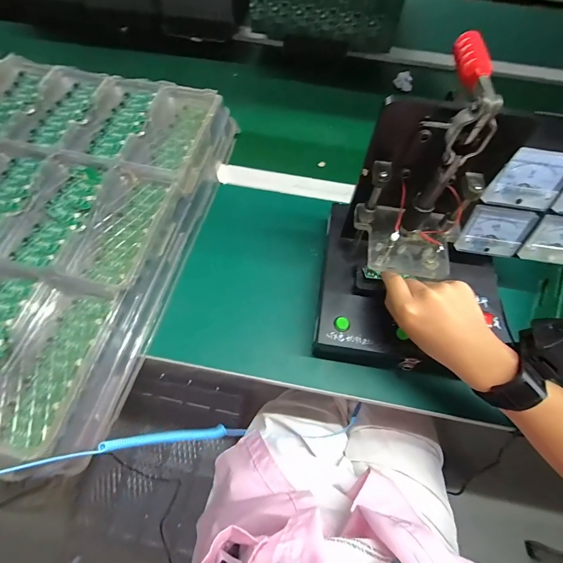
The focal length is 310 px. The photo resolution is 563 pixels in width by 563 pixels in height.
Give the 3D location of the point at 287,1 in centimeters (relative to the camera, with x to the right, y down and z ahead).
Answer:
(1.2, -57.5, 64.3)

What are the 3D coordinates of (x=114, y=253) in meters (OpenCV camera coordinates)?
(-0.215, -0.035, 0.401)

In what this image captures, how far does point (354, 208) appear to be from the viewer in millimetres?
359

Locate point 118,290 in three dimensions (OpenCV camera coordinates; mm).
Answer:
(-185, 10, 355)

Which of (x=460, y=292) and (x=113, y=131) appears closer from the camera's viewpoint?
(x=460, y=292)

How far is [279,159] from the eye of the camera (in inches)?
24.68

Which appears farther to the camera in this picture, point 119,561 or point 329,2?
point 119,561

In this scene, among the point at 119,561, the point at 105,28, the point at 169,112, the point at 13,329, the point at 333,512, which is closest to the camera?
the point at 13,329

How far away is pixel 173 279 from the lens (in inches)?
17.18

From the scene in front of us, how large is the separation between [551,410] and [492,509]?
0.934 metres

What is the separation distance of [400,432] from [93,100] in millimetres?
710

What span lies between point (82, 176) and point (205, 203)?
17.0 cm

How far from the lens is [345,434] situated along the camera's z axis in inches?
19.87

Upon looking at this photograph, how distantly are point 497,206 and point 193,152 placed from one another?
39.7cm

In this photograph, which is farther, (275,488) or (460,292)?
(275,488)

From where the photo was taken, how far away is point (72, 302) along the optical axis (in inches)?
14.60

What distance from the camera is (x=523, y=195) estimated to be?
32.7cm

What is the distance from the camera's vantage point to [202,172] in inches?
18.62

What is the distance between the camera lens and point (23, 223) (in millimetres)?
408

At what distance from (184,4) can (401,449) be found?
955 mm

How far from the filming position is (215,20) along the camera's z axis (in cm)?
69.7

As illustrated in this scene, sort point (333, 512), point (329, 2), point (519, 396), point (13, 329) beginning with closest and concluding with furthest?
point (519, 396) < point (13, 329) < point (333, 512) < point (329, 2)

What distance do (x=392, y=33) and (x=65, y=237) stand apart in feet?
2.508
